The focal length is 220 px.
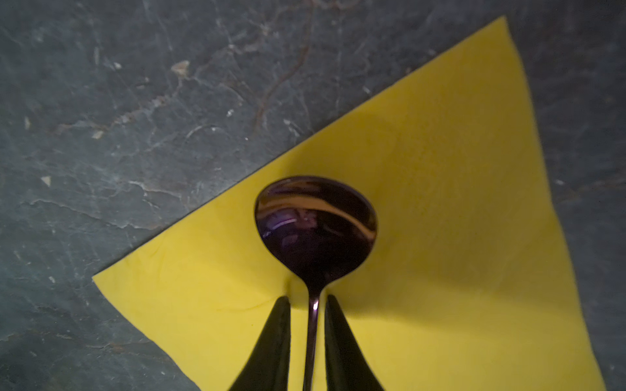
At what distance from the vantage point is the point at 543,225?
7.2 centimetres

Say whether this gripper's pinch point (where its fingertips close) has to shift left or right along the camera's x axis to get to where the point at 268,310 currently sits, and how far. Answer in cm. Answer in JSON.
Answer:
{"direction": "left", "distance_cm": 1.8}

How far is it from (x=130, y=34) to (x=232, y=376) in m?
0.167

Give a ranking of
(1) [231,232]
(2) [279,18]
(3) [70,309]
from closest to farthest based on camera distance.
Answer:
(2) [279,18], (1) [231,232], (3) [70,309]

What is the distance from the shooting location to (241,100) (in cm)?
7.3

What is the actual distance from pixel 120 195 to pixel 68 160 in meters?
0.025

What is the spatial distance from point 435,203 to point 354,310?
5.7 centimetres

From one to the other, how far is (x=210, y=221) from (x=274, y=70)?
0.062m

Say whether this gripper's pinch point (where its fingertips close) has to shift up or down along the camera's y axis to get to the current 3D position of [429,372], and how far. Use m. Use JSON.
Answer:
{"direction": "down", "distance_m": 0.035}

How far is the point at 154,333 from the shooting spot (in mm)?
131

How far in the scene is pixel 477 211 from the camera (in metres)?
0.073

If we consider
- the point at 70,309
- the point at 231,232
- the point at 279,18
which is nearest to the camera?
the point at 279,18

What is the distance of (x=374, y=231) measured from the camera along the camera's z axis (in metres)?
0.081

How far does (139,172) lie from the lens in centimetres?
9.0

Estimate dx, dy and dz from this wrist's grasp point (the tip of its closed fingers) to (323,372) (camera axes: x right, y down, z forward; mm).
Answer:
(10, 43, 23)

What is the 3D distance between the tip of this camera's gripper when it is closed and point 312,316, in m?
0.007

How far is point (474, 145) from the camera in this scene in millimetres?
66

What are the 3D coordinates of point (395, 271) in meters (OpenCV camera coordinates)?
(0.035, 0.032, 0.088)

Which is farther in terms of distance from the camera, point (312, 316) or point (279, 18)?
point (312, 316)

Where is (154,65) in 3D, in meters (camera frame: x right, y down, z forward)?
(-0.051, -0.038, 0.073)

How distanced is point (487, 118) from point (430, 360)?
105 mm

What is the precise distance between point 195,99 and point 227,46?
20mm

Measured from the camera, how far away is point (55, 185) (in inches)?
3.97

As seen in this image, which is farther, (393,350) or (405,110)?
(393,350)

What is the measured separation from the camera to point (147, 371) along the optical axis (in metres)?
0.150

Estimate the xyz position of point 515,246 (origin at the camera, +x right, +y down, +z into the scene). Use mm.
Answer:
(72, 19, 76)

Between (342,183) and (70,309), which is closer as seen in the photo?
(342,183)
